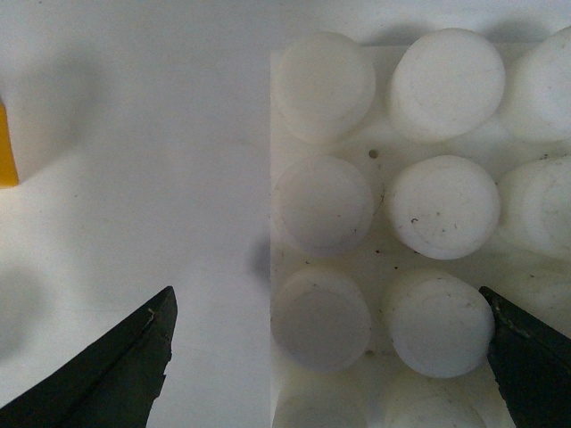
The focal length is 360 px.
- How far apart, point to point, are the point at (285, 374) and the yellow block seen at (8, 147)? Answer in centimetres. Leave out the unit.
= 13.3
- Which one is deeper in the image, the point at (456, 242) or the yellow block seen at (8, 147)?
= yellow block seen at (8, 147)
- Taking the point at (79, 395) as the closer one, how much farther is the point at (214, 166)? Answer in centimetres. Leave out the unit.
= 6.0
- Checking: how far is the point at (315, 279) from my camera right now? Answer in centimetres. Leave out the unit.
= 8.9
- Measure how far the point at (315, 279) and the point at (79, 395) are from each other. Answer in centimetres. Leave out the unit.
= 5.4
